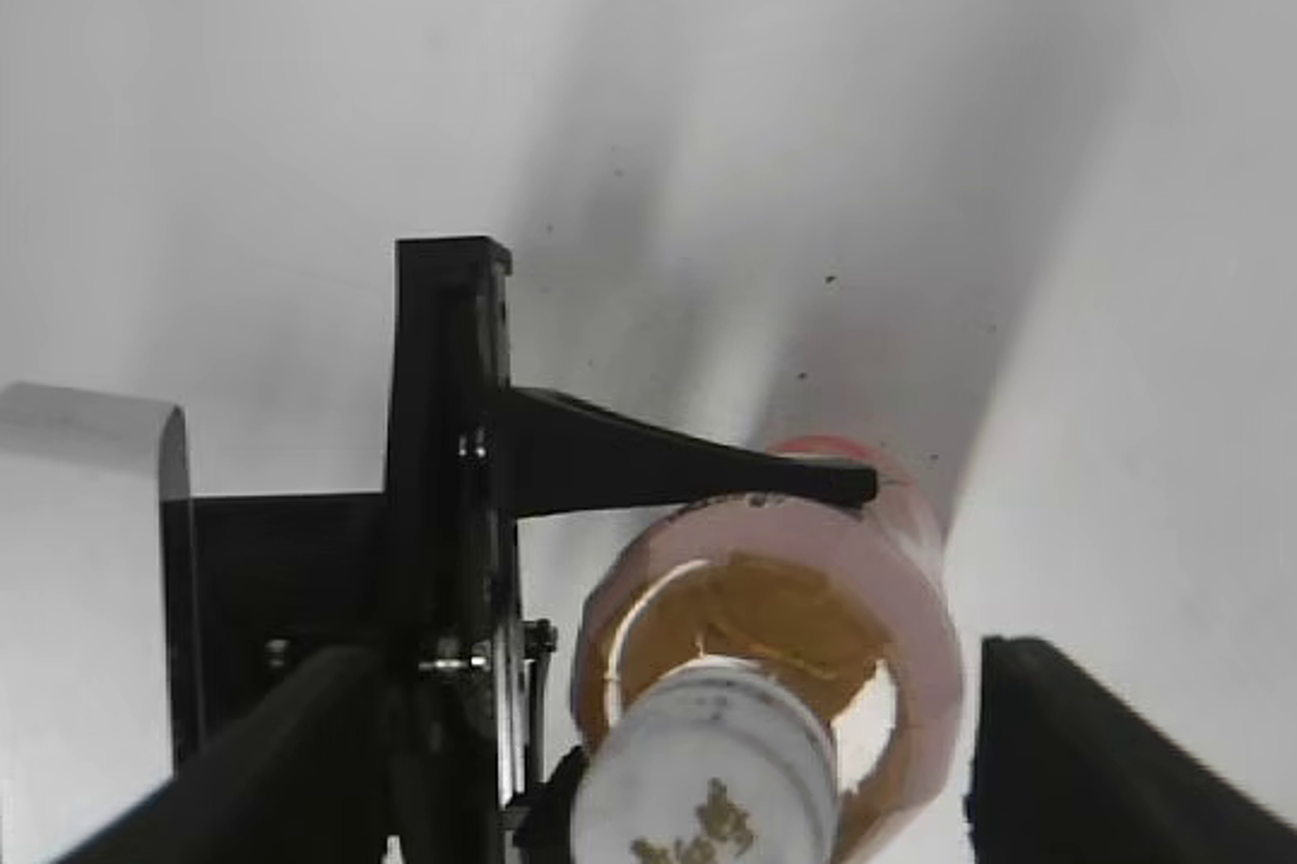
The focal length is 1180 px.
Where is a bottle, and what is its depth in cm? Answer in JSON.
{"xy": [766, 682], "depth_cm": 14.2}
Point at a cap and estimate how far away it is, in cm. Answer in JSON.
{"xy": [706, 802], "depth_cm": 12.8}
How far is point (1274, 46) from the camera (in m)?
0.307
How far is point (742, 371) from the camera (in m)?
0.345
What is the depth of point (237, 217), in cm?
36.8
